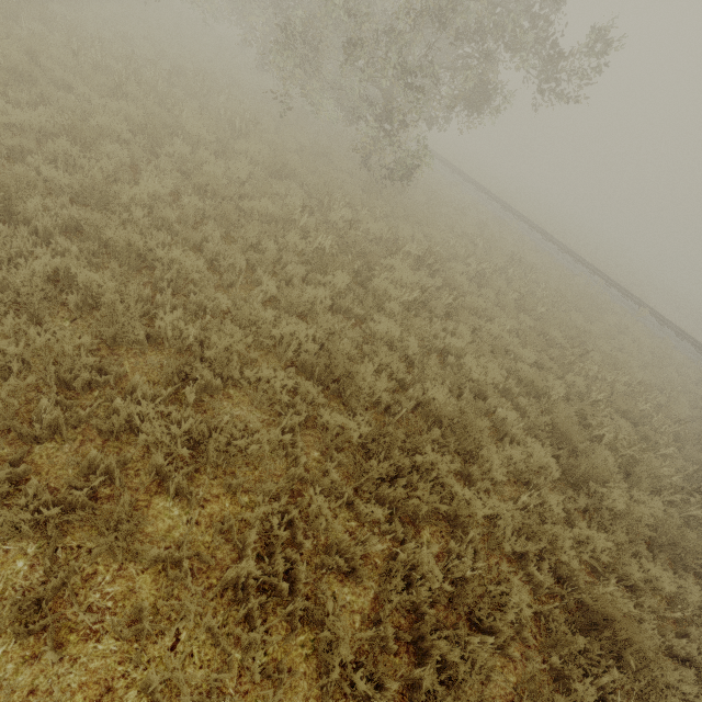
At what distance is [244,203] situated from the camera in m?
7.28

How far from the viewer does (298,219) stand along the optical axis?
7.65 metres

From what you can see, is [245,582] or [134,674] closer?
[134,674]

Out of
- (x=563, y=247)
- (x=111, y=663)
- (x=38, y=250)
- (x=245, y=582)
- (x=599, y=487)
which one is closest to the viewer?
(x=111, y=663)

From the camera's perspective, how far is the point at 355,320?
22.7 feet

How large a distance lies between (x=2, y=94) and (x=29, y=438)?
7281 mm

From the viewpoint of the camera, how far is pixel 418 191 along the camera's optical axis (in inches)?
629

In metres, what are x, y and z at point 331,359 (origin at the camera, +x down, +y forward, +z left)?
(0.12, 5.06, 0.28)

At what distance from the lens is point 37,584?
2.56m

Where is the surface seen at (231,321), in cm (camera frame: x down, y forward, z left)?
(-44, 534, 181)

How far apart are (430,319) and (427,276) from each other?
6.62 ft

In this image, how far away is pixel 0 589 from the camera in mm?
2465

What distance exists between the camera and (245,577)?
303 cm

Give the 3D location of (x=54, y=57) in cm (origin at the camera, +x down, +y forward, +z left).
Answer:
(-617, 738, 623)

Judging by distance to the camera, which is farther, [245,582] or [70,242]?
[70,242]

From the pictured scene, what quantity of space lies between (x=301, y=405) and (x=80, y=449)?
7.19 ft

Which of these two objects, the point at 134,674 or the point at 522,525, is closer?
the point at 134,674

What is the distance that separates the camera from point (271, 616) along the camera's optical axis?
3053 millimetres

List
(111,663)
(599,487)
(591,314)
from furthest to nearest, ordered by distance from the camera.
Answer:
(591,314), (599,487), (111,663)

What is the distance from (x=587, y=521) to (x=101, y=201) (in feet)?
29.9

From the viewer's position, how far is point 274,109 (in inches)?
564

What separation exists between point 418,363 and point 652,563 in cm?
442
